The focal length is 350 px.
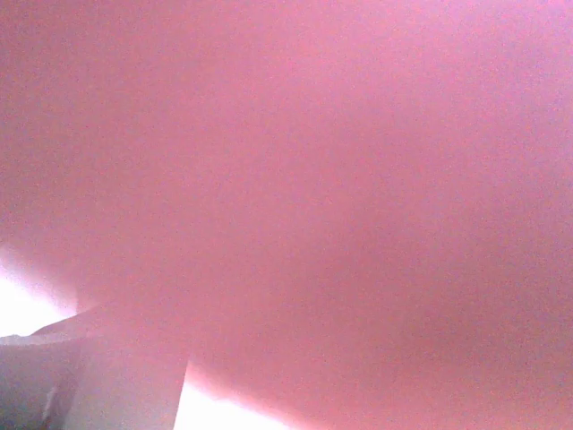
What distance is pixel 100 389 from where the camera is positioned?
0.223 feet

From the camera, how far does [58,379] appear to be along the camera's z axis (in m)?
0.055

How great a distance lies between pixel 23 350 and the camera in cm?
4.9

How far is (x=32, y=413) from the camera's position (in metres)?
0.054

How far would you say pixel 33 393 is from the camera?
0.175ft
